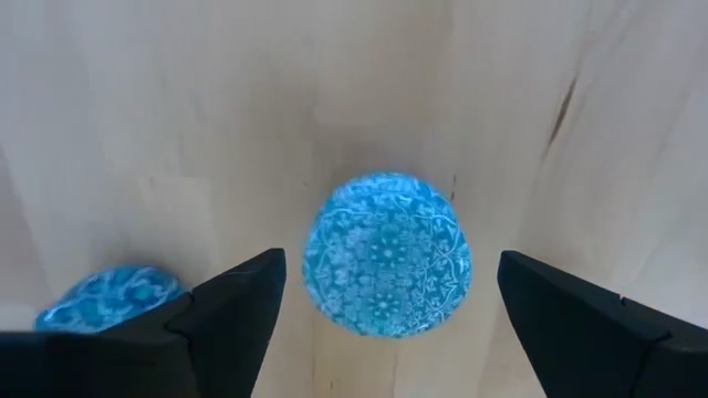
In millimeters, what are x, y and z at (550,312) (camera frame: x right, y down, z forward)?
(44, 25, 81)

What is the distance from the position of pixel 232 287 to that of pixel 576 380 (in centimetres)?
7.5

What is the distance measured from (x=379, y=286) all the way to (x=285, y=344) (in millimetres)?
109

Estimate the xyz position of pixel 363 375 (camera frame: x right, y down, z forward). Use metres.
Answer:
(0.003, 0.099, 0.203)

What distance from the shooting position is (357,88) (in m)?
0.140

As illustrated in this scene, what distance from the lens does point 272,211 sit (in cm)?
16.3

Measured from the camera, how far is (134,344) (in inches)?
1.83

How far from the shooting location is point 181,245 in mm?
172

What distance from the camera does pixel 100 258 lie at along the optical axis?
17.7cm

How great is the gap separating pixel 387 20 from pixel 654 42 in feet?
0.319

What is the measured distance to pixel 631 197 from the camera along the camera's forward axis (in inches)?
6.02

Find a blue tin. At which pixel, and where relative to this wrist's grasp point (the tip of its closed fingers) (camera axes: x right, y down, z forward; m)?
(387, 253), offset (-0.001, -0.004, -0.001)

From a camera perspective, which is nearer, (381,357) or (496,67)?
(496,67)

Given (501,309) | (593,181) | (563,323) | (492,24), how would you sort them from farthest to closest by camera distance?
(501,309)
(593,181)
(492,24)
(563,323)

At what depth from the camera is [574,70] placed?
133mm

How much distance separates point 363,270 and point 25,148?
16.0 centimetres

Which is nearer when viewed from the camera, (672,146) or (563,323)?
(563,323)

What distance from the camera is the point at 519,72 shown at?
0.134 metres
